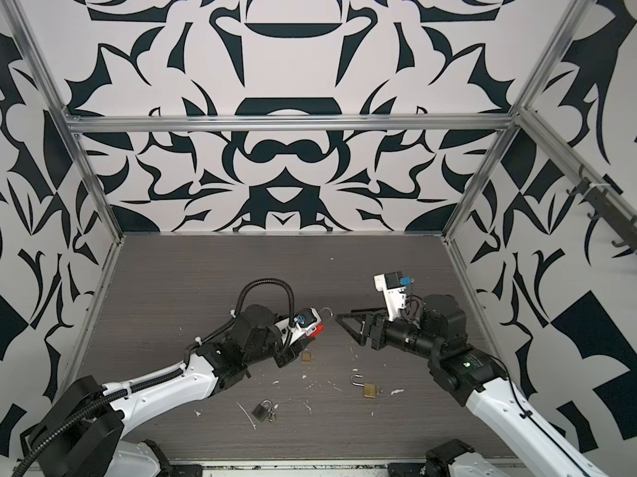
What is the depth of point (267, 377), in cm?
90.9
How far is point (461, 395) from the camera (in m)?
0.550
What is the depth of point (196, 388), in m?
0.559
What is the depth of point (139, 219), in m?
1.232
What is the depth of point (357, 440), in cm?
82.2
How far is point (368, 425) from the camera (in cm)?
83.9
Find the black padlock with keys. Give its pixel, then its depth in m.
(264, 411), 0.850 m
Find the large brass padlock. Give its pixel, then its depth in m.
(369, 389), 0.882 m
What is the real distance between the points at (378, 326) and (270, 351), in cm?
21.1
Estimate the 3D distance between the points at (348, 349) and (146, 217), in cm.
80.2
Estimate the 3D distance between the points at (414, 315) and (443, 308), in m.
0.072
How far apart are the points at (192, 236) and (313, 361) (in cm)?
61.9
